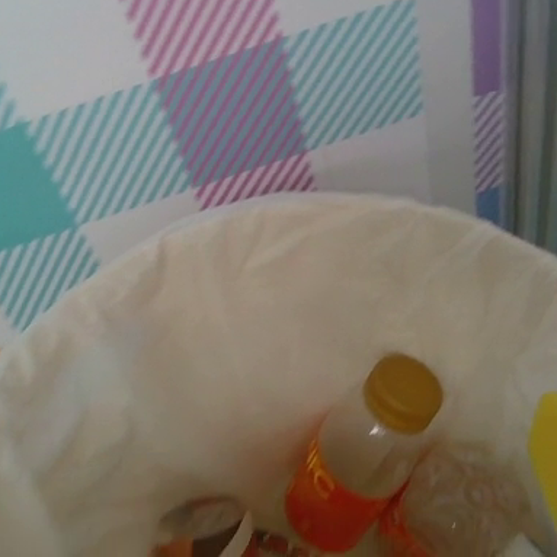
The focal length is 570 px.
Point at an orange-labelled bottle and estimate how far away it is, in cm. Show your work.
Location: (364, 451)
Edge pixels: (320, 427), (406, 477)
Apparent size = sqrt((406 - 320)^2 + (477 - 427)^2) = 99 px
Actual size: about 5.6 cm
Depth = focal length * actual size / apparent size = 570 * 5.6 / 99 = 32.2 cm
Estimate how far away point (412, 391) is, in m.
0.305
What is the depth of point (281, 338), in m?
0.341
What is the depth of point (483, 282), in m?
0.256
